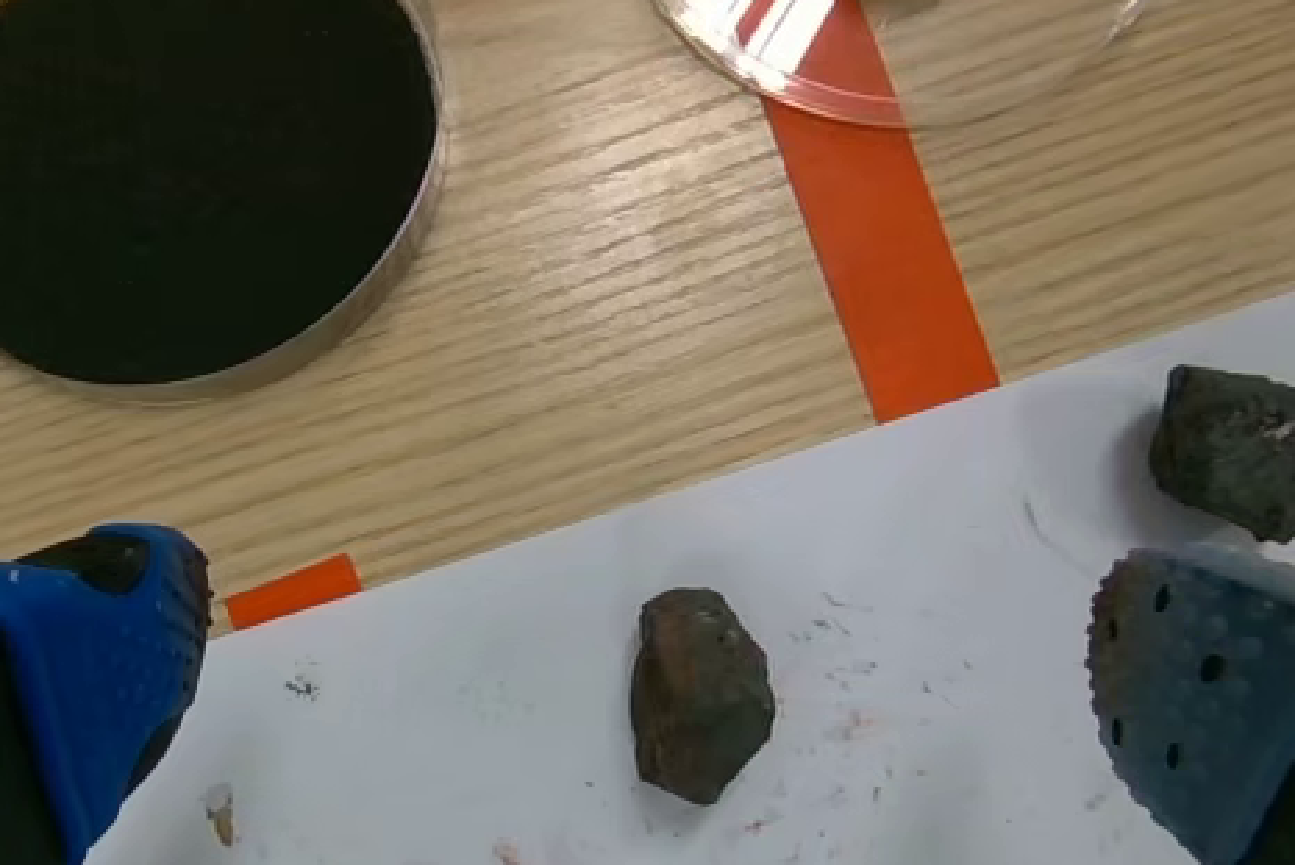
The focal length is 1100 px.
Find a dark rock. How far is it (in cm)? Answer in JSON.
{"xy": [1232, 446], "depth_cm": 14.6}
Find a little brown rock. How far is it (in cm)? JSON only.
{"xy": [704, 693], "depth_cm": 13.9}
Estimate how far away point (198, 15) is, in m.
0.166
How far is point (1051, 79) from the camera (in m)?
0.167
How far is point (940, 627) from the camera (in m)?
0.161
